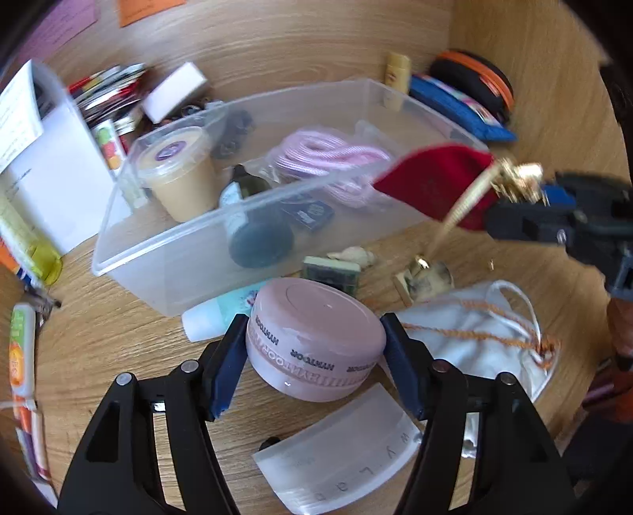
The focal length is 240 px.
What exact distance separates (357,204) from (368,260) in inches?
1.74

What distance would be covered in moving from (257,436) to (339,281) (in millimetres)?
104

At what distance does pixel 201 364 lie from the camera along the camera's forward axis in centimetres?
7.4

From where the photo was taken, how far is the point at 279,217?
0.115 metres

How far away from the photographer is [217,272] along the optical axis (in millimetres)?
130

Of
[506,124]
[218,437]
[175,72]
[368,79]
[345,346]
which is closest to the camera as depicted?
[345,346]

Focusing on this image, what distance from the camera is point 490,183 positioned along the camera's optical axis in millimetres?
79

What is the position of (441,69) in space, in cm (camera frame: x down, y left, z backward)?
(-30.9, -20.6, -27.4)

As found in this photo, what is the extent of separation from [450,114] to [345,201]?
275mm

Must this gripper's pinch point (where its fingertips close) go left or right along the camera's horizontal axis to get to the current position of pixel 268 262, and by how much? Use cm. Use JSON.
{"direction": "left", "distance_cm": 2.9}

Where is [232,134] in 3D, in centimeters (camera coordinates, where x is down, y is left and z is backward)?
(-12.2, 8.4, -21.2)

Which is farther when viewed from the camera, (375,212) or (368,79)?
(368,79)

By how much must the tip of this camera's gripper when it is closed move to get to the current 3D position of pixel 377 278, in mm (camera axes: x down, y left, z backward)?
(-19, -42, -34)

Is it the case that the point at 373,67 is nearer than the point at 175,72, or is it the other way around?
the point at 175,72

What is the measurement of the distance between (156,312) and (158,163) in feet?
0.372

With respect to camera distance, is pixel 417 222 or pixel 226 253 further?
pixel 417 222

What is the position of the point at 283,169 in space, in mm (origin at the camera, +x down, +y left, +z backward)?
(-74, 28, -197)

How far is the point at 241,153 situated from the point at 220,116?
5.3cm

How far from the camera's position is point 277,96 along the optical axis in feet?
0.647

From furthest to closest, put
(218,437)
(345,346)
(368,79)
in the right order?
1. (368,79)
2. (218,437)
3. (345,346)

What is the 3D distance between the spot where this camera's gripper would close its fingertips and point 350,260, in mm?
48

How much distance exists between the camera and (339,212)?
13.3cm

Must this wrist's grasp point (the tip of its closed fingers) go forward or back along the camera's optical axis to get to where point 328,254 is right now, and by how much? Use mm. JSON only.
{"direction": "forward", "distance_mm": 27}

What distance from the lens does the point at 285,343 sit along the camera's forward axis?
8.1 centimetres

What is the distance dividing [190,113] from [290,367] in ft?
0.874

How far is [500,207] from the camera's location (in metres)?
0.082

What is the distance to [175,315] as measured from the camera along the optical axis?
0.147 metres
